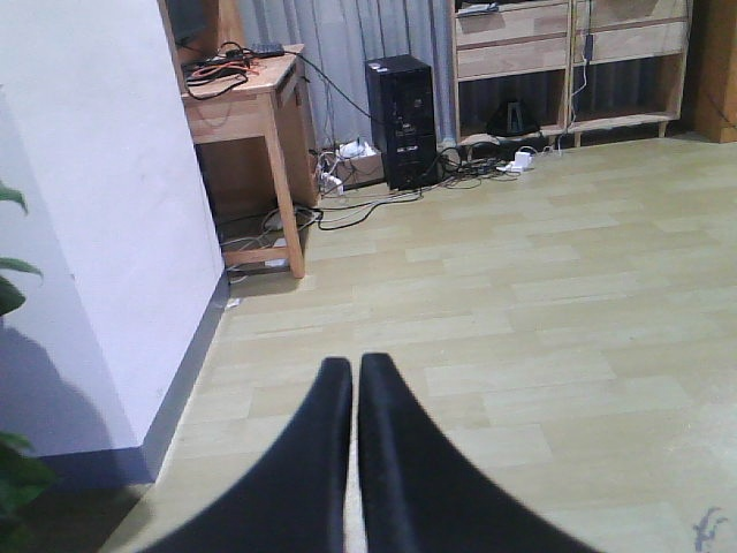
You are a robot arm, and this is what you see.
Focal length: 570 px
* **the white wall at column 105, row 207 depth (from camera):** 4.1 feet
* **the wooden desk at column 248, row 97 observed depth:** 6.3 feet
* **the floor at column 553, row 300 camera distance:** 6.0 feet
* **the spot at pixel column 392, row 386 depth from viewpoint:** 0.3 feet
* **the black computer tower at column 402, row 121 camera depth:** 9.1 feet
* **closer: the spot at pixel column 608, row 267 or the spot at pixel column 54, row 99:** the spot at pixel column 54, row 99
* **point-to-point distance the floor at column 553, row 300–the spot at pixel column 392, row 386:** 6.1 feet
